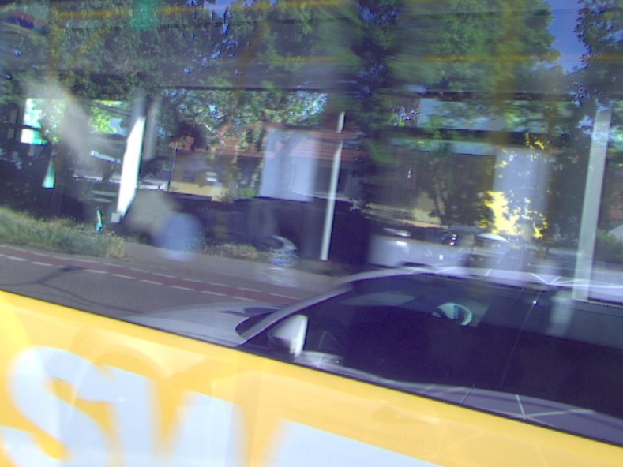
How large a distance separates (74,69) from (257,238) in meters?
1.56

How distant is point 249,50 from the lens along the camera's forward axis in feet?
13.2

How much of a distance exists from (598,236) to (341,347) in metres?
1.48

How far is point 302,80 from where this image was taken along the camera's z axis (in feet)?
15.2

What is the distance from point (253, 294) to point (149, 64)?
5.70ft

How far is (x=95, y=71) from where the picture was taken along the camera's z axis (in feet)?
17.2

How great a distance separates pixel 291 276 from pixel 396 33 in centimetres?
290

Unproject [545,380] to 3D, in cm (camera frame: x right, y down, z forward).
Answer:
(115, 70, 400)

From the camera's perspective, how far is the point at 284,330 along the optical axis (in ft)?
14.4

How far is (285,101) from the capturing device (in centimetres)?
389

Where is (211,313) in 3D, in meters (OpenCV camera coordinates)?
(-0.51, 0.39, 3.87)

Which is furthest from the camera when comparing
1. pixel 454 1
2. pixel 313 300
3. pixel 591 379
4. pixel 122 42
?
pixel 313 300

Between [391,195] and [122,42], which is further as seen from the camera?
[122,42]

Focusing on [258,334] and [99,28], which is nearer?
[258,334]

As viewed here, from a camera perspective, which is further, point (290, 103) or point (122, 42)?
point (290, 103)

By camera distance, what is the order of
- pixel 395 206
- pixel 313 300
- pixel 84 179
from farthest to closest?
pixel 84 179 → pixel 313 300 → pixel 395 206

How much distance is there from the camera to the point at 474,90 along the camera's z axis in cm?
418

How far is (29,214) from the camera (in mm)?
2758

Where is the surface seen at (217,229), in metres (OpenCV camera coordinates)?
(-0.49, -0.02, 4.01)

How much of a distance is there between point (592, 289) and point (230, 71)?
91.9 inches

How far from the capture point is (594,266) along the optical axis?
13.1ft

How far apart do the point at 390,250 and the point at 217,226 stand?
7.64 feet

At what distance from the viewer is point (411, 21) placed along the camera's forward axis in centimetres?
173
